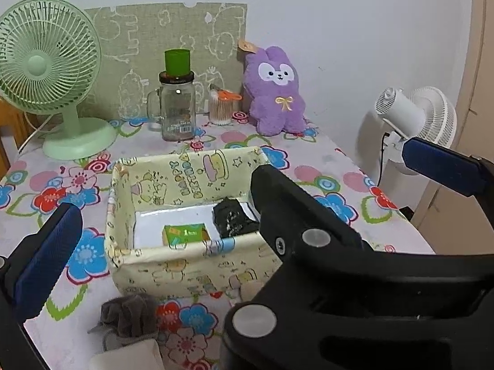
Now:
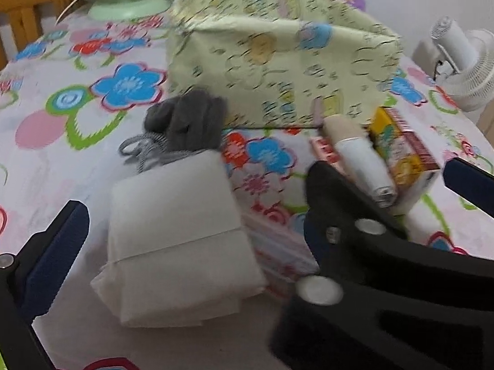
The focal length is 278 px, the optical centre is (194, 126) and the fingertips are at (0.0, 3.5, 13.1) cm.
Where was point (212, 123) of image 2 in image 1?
[147, 319]
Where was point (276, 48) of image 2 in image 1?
[189, 261]
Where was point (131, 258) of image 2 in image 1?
out of view
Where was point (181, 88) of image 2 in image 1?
[123, 287]
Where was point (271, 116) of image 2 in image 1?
[196, 292]
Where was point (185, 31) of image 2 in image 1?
[116, 265]
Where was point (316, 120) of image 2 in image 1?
[235, 286]
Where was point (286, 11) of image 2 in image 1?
[213, 173]
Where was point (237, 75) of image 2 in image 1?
[162, 279]
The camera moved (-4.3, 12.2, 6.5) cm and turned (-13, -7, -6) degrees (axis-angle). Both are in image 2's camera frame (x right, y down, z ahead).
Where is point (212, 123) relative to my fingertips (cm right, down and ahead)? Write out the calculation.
Match in image 1: (147, 319)
Lens distortion: too large to triangulate
Depth by eye ≈ 17.7 cm
Right of the camera = (x − centre x) × depth / focal length = (212 − 194) × 17.7 / 278 = 1.1 cm
Down from the camera = (y − centre y) × depth / focal length = (123 − 126) × 17.7 / 278 = -0.2 cm
Offset = (right, down, depth) − fingertips = (1.1, -0.2, 17.7) − (0.0, 3.5, 13.1) = (1.1, -3.7, 4.6) cm
Between the fingers? no
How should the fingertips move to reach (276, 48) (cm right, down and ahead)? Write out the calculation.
Match in image 1: (189, 261)
Lens distortion: too large to triangulate
Depth by eye ≈ 18.2 cm
Right of the camera ≈ 5.7 cm
Down from the camera ≈ -5.4 cm
Offset = (right, down, depth) − fingertips = (5.7, -5.4, 18.2) − (0.0, 3.5, 13.1) = (5.7, -8.9, 5.1) cm
Between the fingers? no
